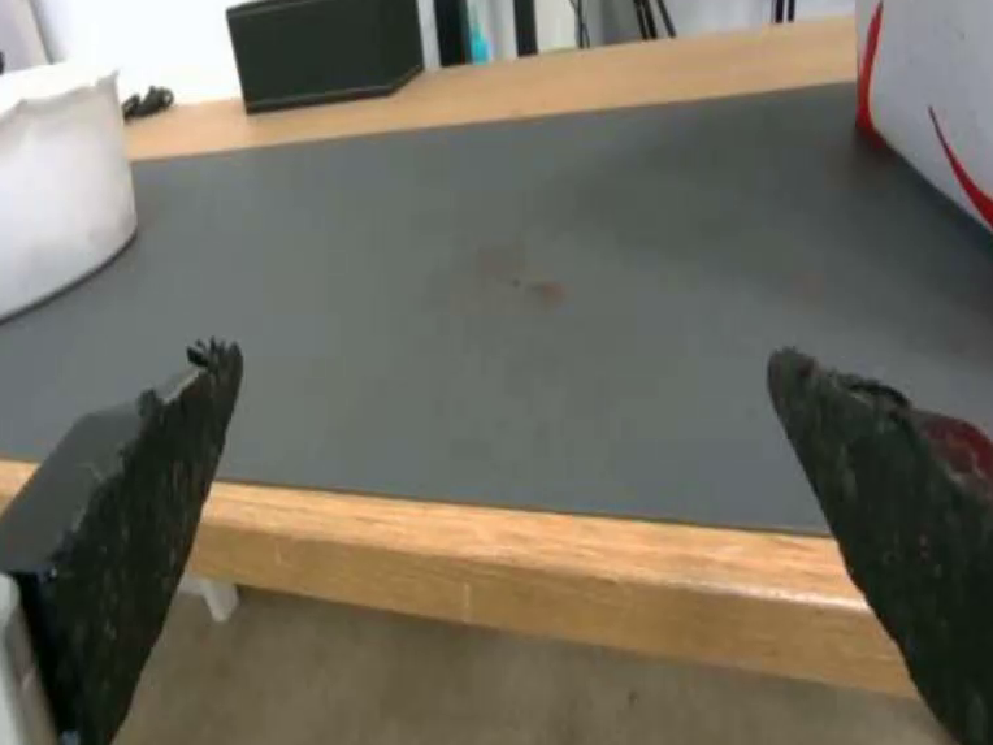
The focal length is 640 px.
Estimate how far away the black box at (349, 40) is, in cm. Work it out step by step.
Actual size ≈ 22.6 cm
Opposite edges: (237, 63), (419, 26)
Size in pixels = √((419 − 237)² + (63 − 26)²) = 186 px
Depth = focal length × actual size / size in pixels = 640 × 22.6 / 186 = 77.8 cm
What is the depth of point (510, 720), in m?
1.030
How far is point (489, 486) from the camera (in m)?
0.227
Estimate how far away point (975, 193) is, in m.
0.256
